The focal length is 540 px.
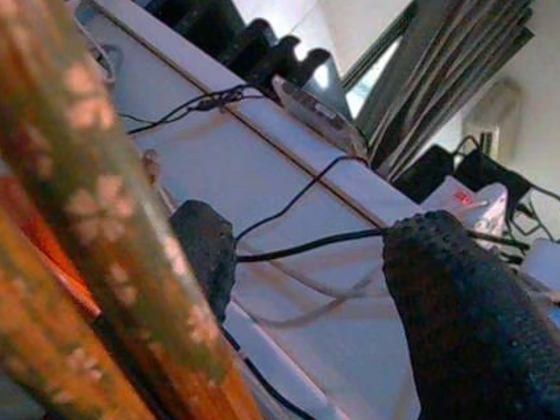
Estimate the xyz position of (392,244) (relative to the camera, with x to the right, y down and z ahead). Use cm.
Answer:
(2.1, 0.6, 9.8)

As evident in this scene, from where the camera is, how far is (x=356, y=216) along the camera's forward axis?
0.54 meters

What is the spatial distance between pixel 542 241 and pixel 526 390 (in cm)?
45.0

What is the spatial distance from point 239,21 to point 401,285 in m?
0.80

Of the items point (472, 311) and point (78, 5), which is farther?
point (78, 5)

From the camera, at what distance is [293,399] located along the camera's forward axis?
1.638ft

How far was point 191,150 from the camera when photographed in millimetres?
648

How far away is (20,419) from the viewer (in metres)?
0.21

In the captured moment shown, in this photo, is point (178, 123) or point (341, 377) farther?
point (178, 123)

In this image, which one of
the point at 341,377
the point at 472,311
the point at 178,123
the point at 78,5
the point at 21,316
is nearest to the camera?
the point at 21,316

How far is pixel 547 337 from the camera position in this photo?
0.07 meters

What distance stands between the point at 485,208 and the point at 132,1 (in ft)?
1.94

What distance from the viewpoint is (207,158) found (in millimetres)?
633

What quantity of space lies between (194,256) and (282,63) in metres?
0.67

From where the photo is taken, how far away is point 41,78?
41 millimetres

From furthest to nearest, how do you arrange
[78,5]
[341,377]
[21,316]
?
[78,5] > [341,377] > [21,316]

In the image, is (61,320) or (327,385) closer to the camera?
(61,320)

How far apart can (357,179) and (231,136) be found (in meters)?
0.17

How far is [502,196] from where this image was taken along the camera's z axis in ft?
1.72

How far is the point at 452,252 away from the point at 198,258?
0.04 m

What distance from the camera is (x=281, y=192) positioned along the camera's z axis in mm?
581

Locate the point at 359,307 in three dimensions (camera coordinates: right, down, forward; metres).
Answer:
(0.077, 0.094, 0.518)

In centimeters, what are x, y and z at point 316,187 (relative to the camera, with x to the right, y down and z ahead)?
(3.9, -2.4, 56.7)
